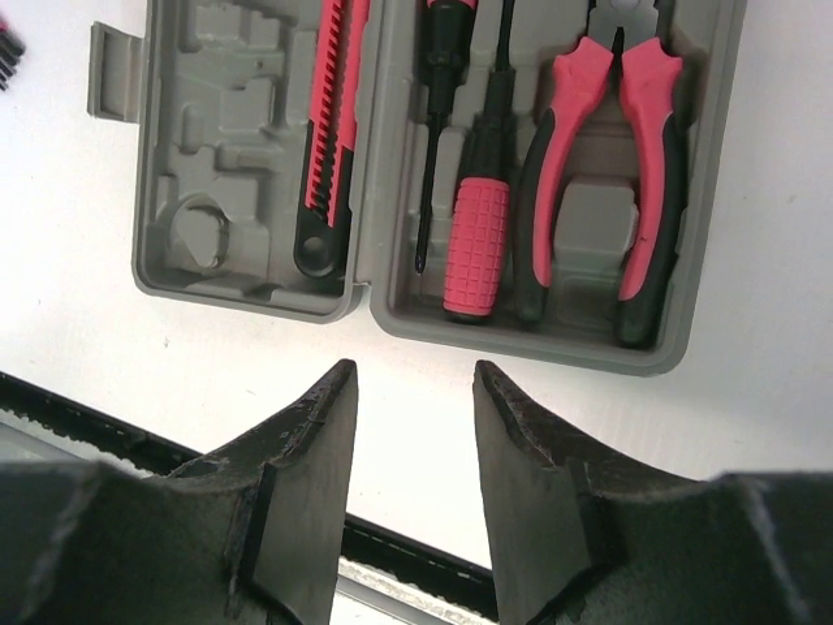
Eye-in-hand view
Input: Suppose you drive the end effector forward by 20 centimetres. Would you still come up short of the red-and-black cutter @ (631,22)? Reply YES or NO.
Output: NO.
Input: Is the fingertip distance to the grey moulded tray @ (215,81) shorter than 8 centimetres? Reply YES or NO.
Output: NO.
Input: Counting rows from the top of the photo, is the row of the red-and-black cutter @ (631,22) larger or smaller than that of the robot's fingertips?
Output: Smaller.
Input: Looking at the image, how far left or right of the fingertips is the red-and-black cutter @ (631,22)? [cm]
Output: 7.8 right
